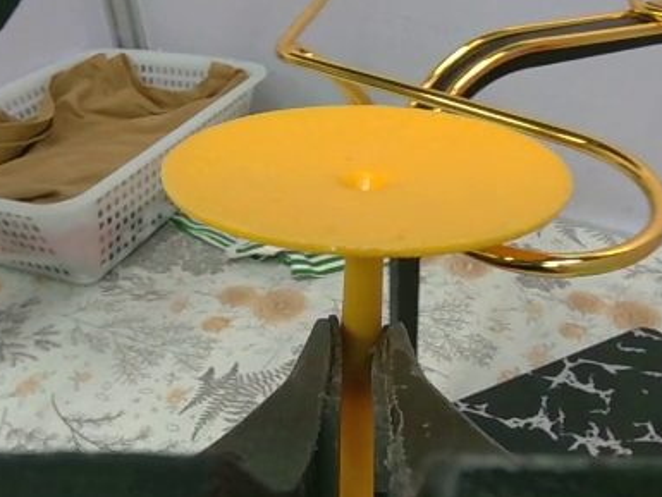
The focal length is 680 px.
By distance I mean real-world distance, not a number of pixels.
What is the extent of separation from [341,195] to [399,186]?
11 millimetres

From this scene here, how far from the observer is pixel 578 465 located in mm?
34

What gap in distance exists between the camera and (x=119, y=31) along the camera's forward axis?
863mm

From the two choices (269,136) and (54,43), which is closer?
(269,136)

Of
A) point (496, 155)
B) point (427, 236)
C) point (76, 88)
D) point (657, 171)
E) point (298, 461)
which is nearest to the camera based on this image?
point (298, 461)

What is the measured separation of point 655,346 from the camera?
468 millimetres

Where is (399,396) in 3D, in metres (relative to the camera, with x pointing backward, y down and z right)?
(-0.099, 0.022, 0.010)

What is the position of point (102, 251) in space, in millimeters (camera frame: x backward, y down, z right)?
(-591, 3, -197)

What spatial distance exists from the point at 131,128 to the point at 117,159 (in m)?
0.075

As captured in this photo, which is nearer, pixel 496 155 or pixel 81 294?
pixel 496 155

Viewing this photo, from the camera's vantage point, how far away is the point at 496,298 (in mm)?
558

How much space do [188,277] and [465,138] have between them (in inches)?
19.79

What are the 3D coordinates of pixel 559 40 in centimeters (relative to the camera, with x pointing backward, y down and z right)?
(-23.6, -7.4, 8.2)

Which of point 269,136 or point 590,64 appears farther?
point 590,64

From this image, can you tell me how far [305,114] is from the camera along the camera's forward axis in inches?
5.88

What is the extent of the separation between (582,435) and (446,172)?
342 mm

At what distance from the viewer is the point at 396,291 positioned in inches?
10.63

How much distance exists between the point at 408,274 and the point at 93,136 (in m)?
0.578

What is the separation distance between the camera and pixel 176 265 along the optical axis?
2.065ft

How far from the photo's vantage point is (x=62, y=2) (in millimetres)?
801

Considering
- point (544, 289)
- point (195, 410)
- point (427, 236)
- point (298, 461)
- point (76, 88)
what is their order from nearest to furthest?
point (298, 461) → point (427, 236) → point (195, 410) → point (544, 289) → point (76, 88)

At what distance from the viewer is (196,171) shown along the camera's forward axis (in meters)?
0.121

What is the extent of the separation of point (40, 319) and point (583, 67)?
52.2 centimetres
